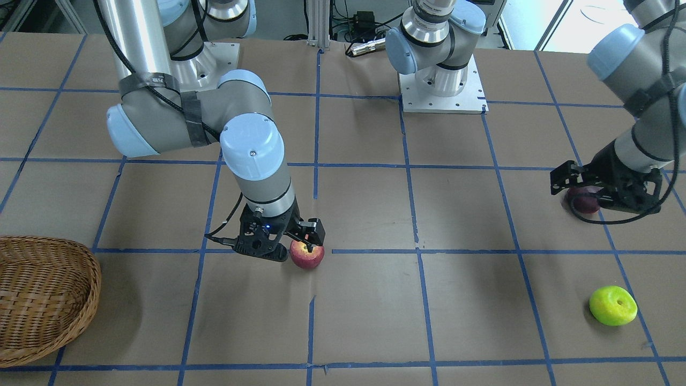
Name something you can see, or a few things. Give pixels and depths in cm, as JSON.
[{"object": "woven wicker basket", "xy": [50, 287], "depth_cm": 76.8}, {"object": "black power adapter", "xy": [365, 23], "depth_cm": 222.9}, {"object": "aluminium frame post", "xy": [318, 10], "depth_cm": 108.6}]
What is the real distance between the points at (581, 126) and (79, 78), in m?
1.467
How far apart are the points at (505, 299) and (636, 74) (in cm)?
50.4
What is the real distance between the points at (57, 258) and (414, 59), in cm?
90.3
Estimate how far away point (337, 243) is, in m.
0.866
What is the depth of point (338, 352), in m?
0.747
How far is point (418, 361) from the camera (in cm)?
74.7
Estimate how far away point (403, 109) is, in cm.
108.0
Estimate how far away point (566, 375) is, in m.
0.748
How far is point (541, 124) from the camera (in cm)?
108.6
